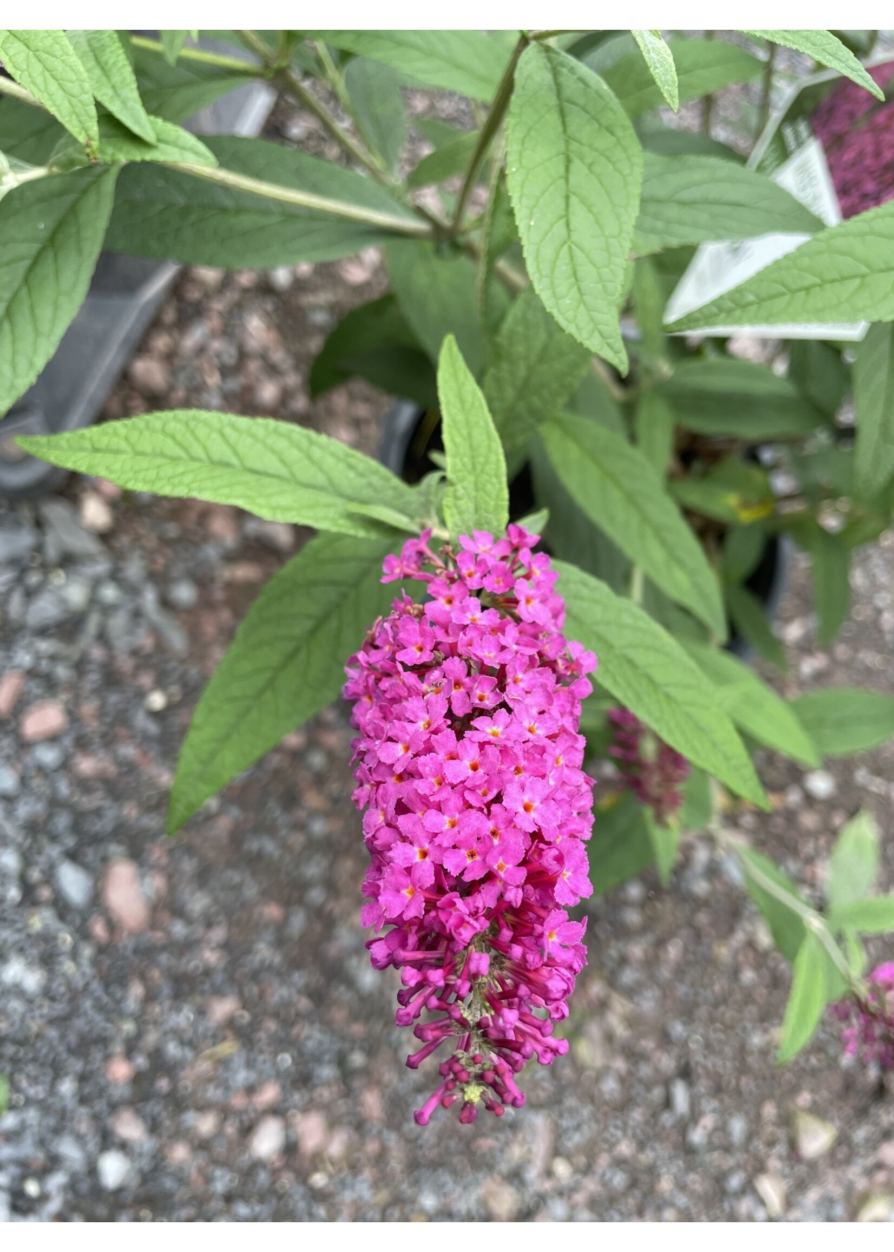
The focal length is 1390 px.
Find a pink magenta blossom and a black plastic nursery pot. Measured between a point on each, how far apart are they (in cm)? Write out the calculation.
Pink magenta blossom: at (475, 811), depth ≈ 28.3 cm
Black plastic nursery pot: at (417, 463), depth ≈ 60.9 cm
Gap in the image plane ≈ 11.1 cm
Depth gap = 60.9 − 28.3 = 32.6 cm
Distance = √(gap in the image plane² + depth gap²) = √(11.1² + 32.6²) = 34.4 cm
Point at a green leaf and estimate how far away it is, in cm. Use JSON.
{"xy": [236, 466], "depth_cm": 32.0}
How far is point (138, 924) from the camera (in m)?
0.580
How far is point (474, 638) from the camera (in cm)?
30.0
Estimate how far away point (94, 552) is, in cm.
62.9
